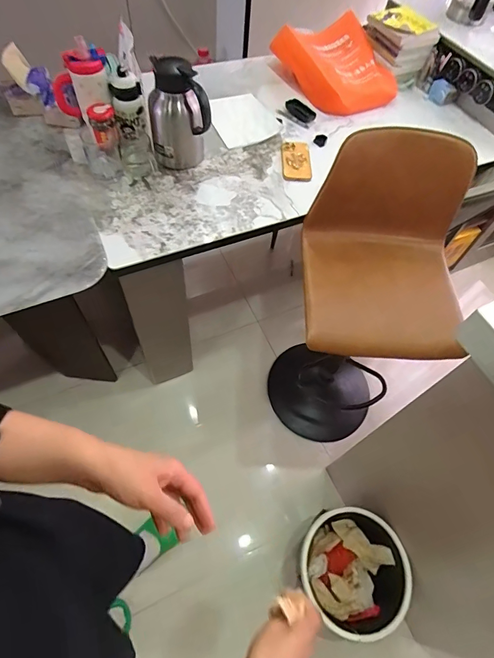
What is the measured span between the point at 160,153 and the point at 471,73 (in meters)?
1.106

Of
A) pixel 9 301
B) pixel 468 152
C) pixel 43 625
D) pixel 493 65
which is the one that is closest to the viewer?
pixel 43 625

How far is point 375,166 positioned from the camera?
2.872 feet

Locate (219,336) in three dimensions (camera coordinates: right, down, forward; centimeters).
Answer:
(-11.6, 2.9, 165.6)

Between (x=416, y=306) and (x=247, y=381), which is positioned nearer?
(x=416, y=306)

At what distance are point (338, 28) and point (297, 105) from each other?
0.423 meters

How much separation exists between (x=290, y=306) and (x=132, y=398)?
76.7cm

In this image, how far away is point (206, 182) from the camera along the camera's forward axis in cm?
102.1

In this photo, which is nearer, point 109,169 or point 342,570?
point 109,169

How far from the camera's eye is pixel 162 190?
3.243 feet

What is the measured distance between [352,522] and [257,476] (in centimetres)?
41.5

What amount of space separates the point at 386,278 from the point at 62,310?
0.930 metres

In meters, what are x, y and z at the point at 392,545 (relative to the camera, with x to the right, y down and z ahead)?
(0.392, 0.580, 1.101)

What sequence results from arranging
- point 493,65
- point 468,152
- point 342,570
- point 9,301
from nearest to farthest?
point 9,301
point 468,152
point 342,570
point 493,65

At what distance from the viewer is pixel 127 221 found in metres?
0.924

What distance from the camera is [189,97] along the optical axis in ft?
2.867

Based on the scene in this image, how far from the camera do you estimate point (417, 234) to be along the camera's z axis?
101.9 cm

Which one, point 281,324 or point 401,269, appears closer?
point 401,269

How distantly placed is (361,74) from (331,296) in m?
0.863

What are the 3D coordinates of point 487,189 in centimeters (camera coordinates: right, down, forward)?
(62.4, -36.2, 97.7)

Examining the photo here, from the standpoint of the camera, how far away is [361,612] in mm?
1073

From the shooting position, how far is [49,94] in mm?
1004

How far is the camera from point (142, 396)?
152.8 centimetres
